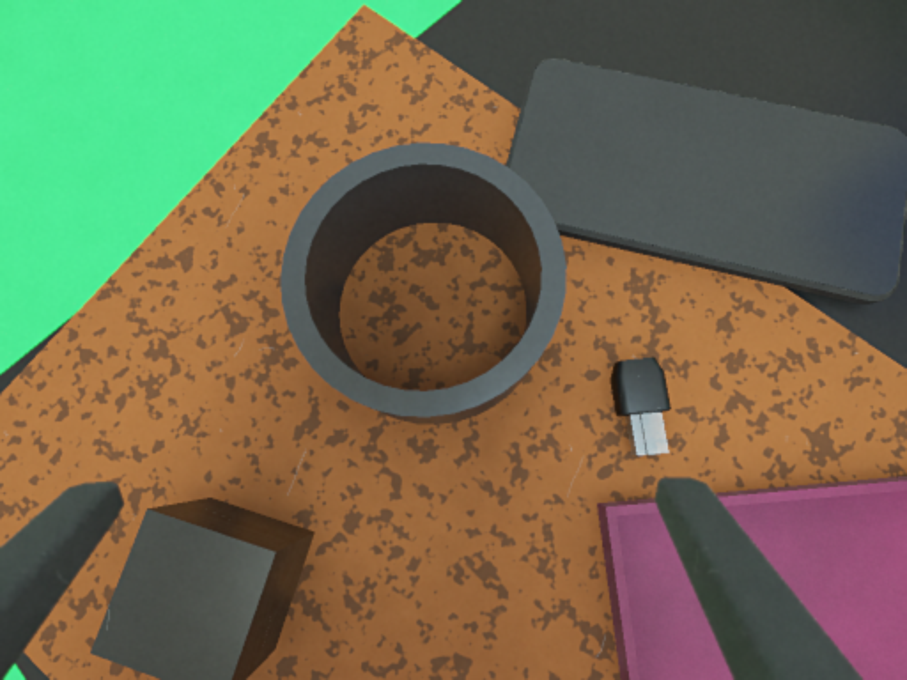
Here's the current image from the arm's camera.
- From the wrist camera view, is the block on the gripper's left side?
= Yep
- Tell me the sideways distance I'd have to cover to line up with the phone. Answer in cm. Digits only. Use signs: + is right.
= 11.7
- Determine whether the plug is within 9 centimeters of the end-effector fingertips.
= Nope
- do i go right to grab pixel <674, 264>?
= Yep
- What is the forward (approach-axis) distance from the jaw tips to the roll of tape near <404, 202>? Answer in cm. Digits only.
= 14.6
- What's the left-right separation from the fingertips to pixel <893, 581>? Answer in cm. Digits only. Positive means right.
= 16.6
